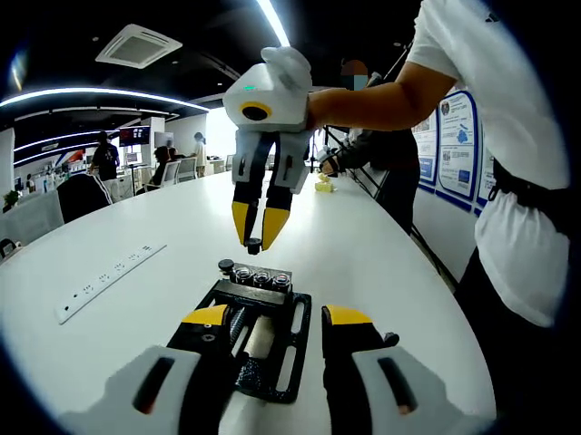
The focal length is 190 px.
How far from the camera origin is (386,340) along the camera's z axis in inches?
6.18

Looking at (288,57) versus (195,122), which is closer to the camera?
(288,57)

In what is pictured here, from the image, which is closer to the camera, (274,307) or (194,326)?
(194,326)

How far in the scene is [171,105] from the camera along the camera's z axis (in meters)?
4.46

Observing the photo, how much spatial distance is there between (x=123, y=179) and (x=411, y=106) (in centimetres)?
341.4

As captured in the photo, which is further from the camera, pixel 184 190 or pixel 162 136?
pixel 162 136

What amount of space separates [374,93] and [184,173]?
3.53m

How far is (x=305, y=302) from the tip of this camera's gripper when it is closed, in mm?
129

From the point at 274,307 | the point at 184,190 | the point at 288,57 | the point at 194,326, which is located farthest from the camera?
the point at 184,190

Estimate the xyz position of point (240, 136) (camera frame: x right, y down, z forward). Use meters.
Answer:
(-0.048, -0.095, 0.199)

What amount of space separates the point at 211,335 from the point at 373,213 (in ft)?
2.26

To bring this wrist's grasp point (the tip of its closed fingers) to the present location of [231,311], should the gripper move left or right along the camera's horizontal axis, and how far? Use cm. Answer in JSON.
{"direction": "left", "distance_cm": 5.7}

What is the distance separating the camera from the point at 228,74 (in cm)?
326.4

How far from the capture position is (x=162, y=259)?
1.003ft

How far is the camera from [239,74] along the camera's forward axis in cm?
344.4

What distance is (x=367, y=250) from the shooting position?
1.238ft

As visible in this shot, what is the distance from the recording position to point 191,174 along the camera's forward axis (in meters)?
3.24

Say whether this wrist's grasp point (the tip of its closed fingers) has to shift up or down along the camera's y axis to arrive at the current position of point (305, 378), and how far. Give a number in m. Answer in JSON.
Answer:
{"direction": "down", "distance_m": 0.090}

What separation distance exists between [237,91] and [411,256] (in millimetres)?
429

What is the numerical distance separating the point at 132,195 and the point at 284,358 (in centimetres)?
347.8

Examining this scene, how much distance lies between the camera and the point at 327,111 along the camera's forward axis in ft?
0.72

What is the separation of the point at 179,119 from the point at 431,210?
7295 mm

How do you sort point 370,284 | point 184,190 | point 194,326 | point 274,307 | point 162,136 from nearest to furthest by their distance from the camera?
point 194,326
point 274,307
point 370,284
point 184,190
point 162,136

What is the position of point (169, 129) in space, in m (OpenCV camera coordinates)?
(-4.031, -3.257, 5.392)

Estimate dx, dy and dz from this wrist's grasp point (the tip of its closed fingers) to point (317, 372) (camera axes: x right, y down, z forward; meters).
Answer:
(0.030, 0.088, 0.023)

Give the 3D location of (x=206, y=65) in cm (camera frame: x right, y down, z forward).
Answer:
(-159.4, -326.0, 279.7)

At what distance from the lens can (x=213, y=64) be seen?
8.845 ft
